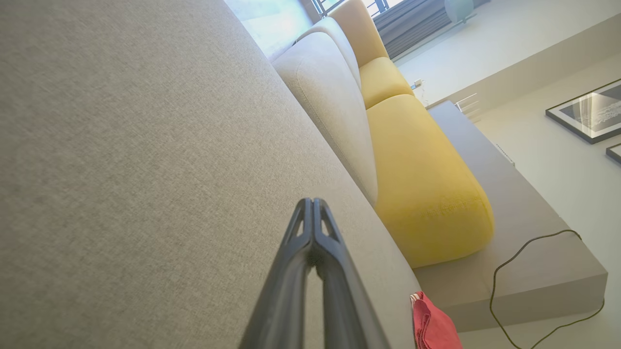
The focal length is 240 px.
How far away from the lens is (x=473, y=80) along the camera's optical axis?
70.77 inches

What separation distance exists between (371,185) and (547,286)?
0.623 metres

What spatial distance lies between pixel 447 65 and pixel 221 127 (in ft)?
8.869

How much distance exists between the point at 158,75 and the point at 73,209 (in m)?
0.124

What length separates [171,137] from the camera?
178mm

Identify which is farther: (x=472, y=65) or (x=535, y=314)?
(x=472, y=65)

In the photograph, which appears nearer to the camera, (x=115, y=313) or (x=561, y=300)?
(x=115, y=313)

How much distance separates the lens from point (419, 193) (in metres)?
0.859

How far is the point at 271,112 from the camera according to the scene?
0.322m

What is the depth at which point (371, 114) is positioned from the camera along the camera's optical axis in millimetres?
1615

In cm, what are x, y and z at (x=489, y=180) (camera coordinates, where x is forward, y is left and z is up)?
(107.8, -82.8, 2.3)

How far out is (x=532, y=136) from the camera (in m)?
1.458

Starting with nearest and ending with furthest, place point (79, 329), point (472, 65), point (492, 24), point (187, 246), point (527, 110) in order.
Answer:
point (79, 329)
point (187, 246)
point (527, 110)
point (472, 65)
point (492, 24)

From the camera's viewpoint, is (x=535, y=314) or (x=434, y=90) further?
(x=434, y=90)

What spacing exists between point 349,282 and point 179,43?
269 mm

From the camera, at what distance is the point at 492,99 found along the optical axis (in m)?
1.804

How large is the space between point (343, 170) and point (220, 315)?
1.290 ft

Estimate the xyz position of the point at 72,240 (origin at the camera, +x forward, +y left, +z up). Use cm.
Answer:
(11.5, 12.2, -2.8)

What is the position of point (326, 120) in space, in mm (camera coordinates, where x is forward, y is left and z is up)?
(685, -47, 187)

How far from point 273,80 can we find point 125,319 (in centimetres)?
35.7

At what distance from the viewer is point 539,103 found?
1619mm

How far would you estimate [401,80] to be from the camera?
1.819 metres

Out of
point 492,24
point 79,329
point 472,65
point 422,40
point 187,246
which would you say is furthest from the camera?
point 422,40
